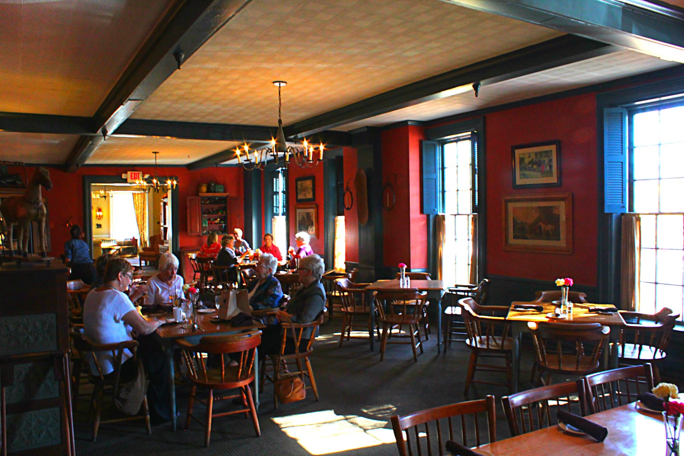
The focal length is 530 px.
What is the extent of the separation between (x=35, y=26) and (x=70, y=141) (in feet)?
20.5

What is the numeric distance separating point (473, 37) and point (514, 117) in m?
2.93

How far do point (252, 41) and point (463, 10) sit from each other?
1.60 m

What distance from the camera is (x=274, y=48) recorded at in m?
4.23

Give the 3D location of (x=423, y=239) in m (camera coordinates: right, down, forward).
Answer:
(1.29, 0.17, 8.27)

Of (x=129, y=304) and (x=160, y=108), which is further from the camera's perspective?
(x=160, y=108)

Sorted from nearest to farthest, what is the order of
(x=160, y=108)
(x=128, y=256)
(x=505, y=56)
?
1. (x=505, y=56)
2. (x=160, y=108)
3. (x=128, y=256)

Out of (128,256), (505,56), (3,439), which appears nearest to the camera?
(3,439)

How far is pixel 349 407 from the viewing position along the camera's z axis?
182 inches

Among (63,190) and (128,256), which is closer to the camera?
(63,190)

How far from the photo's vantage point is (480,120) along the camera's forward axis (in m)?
7.25

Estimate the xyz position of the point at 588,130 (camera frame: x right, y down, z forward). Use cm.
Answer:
(277, -109, 591)

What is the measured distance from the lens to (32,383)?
3.03 meters

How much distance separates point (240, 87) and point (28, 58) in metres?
1.97

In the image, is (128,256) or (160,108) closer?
(160,108)

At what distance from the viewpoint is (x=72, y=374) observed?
4504 mm

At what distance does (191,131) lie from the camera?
7.65m

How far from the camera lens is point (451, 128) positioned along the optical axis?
304 inches

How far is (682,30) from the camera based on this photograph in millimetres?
3551

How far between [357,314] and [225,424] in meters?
2.79

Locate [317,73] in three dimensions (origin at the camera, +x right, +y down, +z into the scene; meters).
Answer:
(-0.24, -1.50, 5.08)

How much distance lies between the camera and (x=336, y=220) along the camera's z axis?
11.0 metres

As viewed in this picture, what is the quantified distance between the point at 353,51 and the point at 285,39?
638 millimetres
